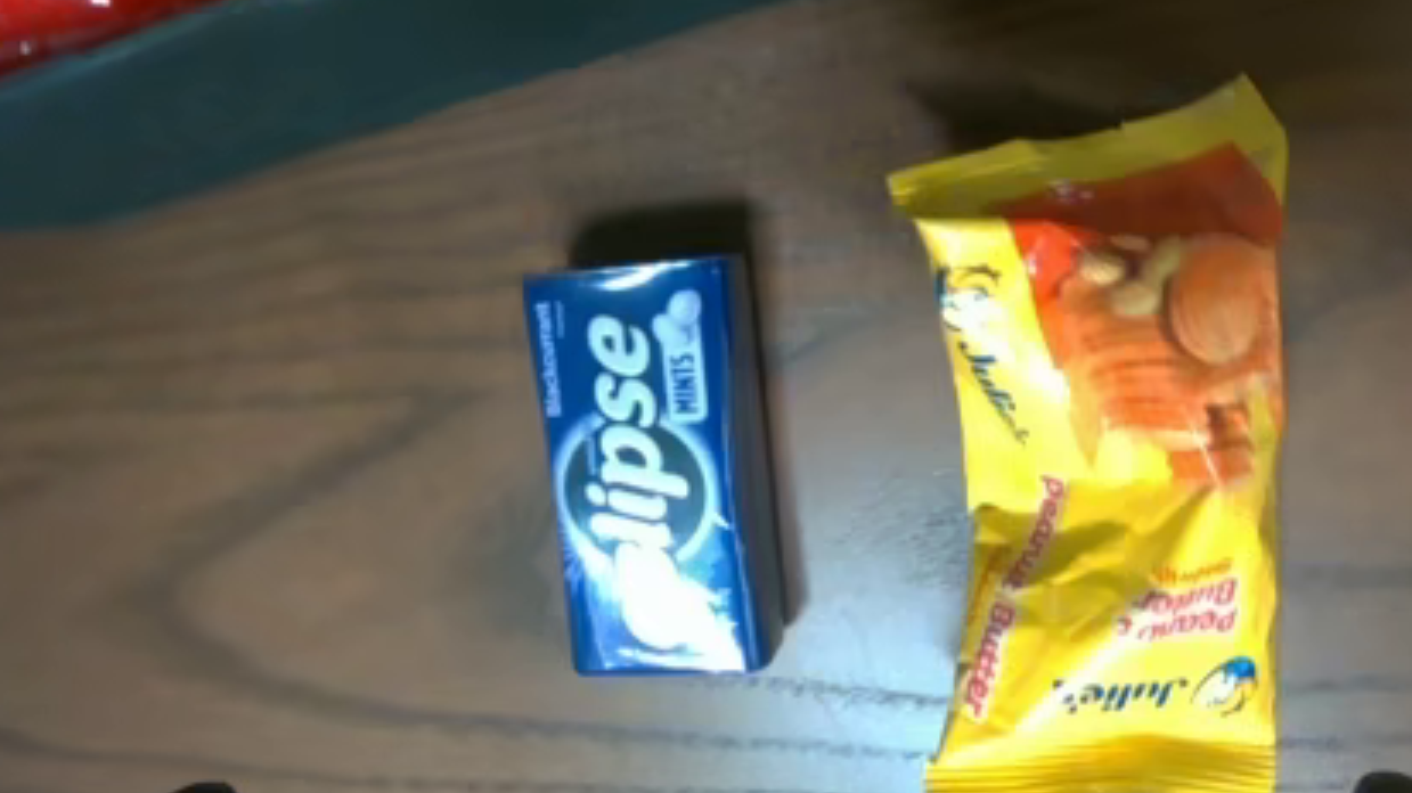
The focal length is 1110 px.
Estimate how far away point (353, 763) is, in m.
0.258
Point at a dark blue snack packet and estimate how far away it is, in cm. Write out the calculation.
Position in the image: (641, 329)
Opposite edges: (634, 268), (685, 671)
Span in pixels = √((685 − 634)² + (671 − 268)²) = 406 px
Physical span ≈ 7.4 cm
Depth = focal length × physical span / span in pixels = 1110 × 7.4 / 406 = 20.2 cm
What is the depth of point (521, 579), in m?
0.238
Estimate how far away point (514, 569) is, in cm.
23.8
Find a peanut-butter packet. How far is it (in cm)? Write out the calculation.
Position in the image: (1106, 237)
Opposite edges: (965, 446), (1276, 446)
Span in pixels = 1276 − 965 = 311 px
Physical span ≈ 5.1 cm
Depth = focal length × physical span / span in pixels = 1110 × 5.1 / 311 = 18.2 cm
